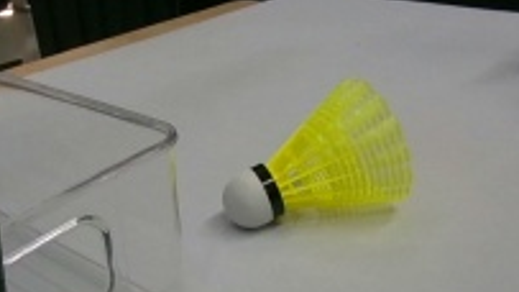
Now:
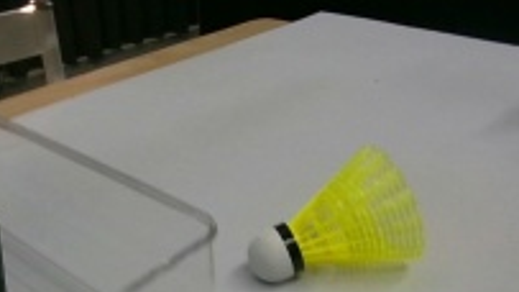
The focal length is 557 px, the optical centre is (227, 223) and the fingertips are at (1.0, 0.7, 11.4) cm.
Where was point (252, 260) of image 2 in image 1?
[228, 205]
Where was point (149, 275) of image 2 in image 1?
[96, 175]
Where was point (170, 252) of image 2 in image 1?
[122, 157]
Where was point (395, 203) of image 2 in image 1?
[378, 133]
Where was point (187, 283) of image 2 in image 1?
[148, 204]
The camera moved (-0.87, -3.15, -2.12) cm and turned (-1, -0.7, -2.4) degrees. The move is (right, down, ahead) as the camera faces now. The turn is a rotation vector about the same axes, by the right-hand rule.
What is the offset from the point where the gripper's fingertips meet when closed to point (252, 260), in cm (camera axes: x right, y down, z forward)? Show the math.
Match in image 1: (228, 205)
Lens distortion: small
Without the rotation = (228, 205) rotated by (1, 0.7, 2.4) degrees = (236, 195)
Shift in y = 195 − 260 = -65 px
Pixels from centre = 195 − 223 = -28 px
Depth = (focal length × move down − pixels from centre × move ahead) / shift = (557 × (-3.15) − (-28) × (-2.12)) / (-65) = (-1754.55 − 59.36) / (-65) = -1813.91 / (-65) = 27.9 cm
Right of the camera = (x − centre x) × depth / focal length = (252 − 227) × 27.9 / 557 = 1.3 cm
Down from the camera = (y − centre y) × depth / focal length = (260 − 223) × 27.9 / 557 = 1.9 cm
From the fingertips = (right, down, depth) − fingertips = (1.3, 1.9, 27.9) − (1.0, 0.7, 11.4) = (0.3, 1.2, 16.5) cm
Between the fingers? no
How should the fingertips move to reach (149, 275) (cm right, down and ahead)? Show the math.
Match in image 1: (96, 175)
Lens distortion: small
Without the rotation = (96, 175) rotated by (1, 0.7, 2.4) degrees = (105, 160)
Shift in y = 160 − 275 = -115 px
Pixels from centre = 160 − 223 = -63 px
Depth = (focal length × move down − pixels from centre × move ahead) / shift = (557 × (-3.15) − (-63) × (-2.12)) / (-115) = (-1754.55 − 133.56) / (-115) = -1888.11 / (-115) = 16.4 cm
Right of the camera = (x − centre x) × depth / focal length = (149 − 227) × 16.4 / 557 = -2.3 cm
Down from the camera = (y − centre y) × depth / focal length = (275 − 223) × 16.4 / 557 = 1.5 cm
From the fingertips = (right, down, depth) − fingertips = (-2.3, 1.5, 16.4) − (1.0, 0.7, 11.4) = (-3.3, 0.8, 5.0) cm
Between the fingers? no
